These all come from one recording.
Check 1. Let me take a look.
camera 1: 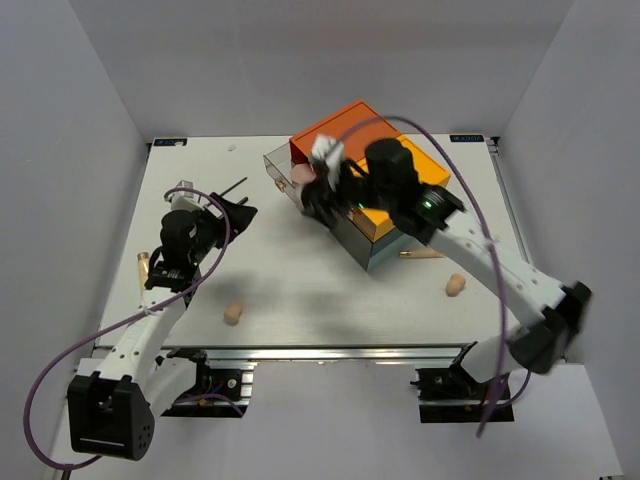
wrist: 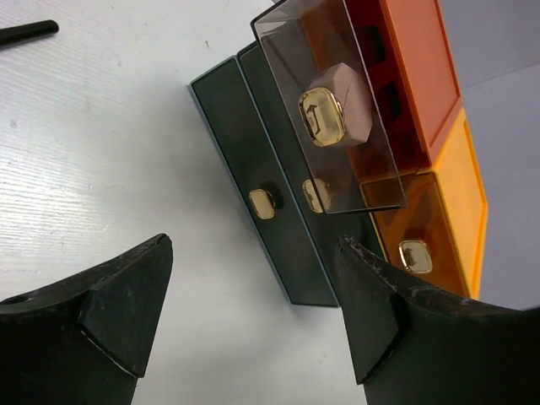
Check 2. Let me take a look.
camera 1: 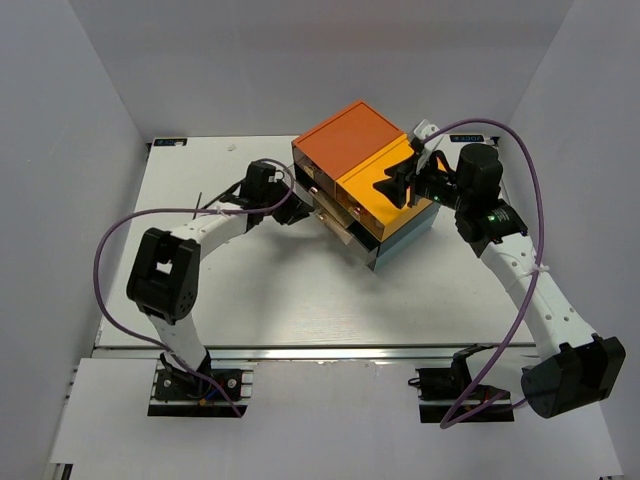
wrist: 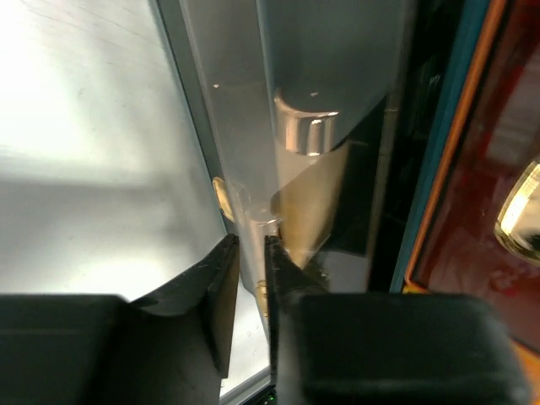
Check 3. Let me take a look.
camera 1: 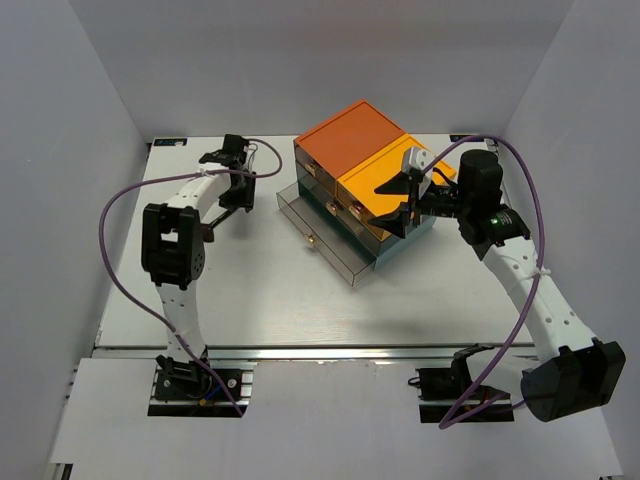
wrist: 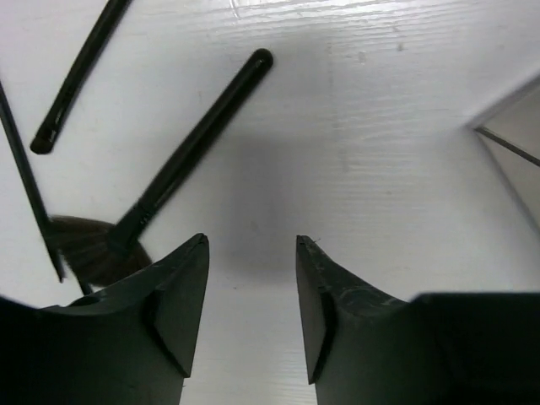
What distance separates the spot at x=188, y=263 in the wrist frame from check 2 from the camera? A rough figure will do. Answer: approx. 289 mm
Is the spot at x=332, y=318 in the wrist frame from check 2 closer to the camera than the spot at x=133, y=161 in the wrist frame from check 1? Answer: yes
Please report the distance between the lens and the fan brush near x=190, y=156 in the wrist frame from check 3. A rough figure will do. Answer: approx. 179 mm
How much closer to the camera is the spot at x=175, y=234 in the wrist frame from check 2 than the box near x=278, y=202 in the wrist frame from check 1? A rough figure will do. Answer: 135 mm
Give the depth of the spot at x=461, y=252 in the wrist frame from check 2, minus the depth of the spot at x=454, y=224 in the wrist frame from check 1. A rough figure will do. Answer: -177 mm
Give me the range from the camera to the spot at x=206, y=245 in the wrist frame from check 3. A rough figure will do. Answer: approx. 145 mm
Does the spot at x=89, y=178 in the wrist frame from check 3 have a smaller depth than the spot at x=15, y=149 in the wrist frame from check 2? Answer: no
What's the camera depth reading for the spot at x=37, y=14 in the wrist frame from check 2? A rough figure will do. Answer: approx. 143 mm
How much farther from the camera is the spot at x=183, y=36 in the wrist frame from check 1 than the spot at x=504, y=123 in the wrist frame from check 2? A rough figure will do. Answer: 307 mm
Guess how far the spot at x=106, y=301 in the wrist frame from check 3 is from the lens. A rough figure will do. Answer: approx. 74 mm
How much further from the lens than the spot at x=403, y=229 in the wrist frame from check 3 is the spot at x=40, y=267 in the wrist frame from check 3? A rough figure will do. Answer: approx. 44 mm
